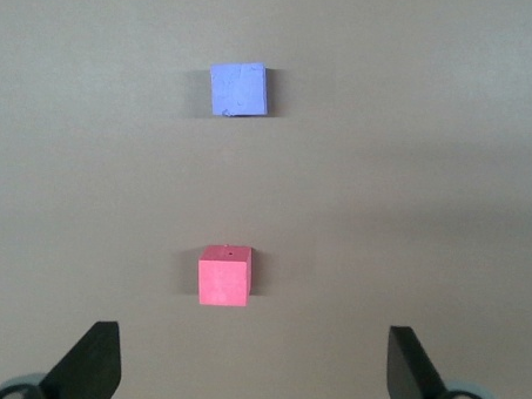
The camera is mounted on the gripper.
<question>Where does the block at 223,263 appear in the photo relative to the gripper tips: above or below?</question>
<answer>above</answer>
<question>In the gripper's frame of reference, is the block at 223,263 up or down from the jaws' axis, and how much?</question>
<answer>down: 7.6 centimeters</answer>
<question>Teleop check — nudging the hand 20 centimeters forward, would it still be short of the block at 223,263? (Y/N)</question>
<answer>Y</answer>
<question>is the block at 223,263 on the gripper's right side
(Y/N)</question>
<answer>N</answer>
